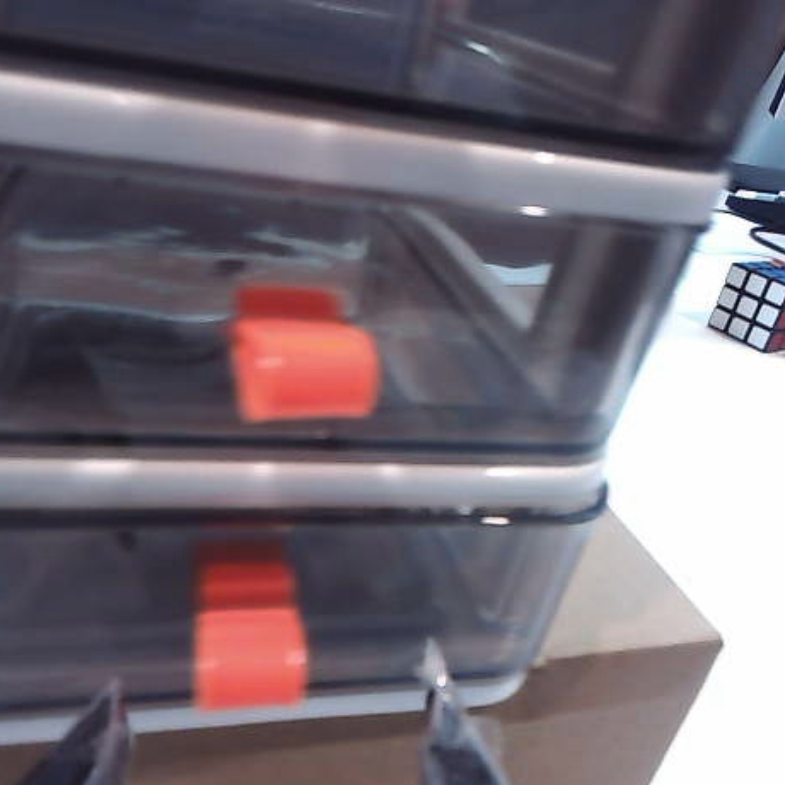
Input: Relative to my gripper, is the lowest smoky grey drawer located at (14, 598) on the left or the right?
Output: Left
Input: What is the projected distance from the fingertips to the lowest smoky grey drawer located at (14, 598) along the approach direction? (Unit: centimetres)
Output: Approx. 3.3 cm
